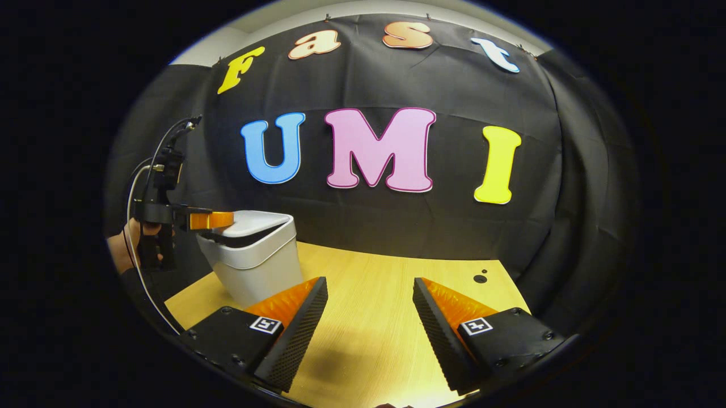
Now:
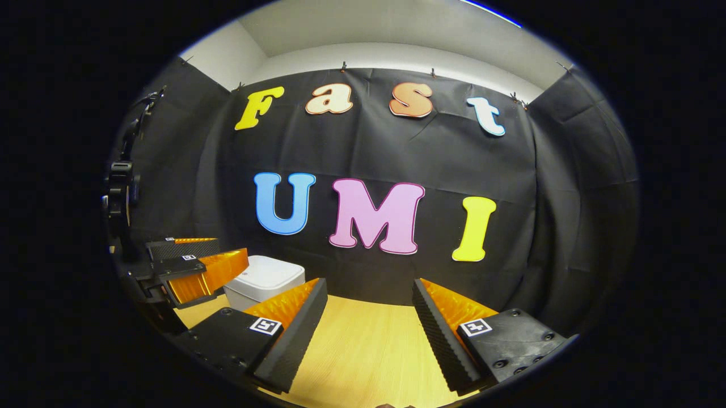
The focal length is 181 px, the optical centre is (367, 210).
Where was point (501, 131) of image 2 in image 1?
[515, 69]
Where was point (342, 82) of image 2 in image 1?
[327, 29]
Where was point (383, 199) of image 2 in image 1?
[386, 126]
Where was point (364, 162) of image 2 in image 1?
[359, 90]
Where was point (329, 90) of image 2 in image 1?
[313, 37]
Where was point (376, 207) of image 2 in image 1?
[378, 137]
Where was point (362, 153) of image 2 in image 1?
[356, 82]
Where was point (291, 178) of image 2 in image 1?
[279, 120]
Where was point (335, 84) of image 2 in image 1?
[319, 31]
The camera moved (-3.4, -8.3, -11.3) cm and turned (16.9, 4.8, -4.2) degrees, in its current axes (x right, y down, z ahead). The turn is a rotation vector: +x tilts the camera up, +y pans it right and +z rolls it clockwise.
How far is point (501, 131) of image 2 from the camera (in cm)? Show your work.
In image 1: (515, 69)
Lens distortion: too large to triangulate
Depth by eye ~ 67.0 cm
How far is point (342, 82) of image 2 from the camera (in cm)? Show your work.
In image 1: (327, 29)
Lens distortion: too large to triangulate
Depth by eye ~ 71.7 cm
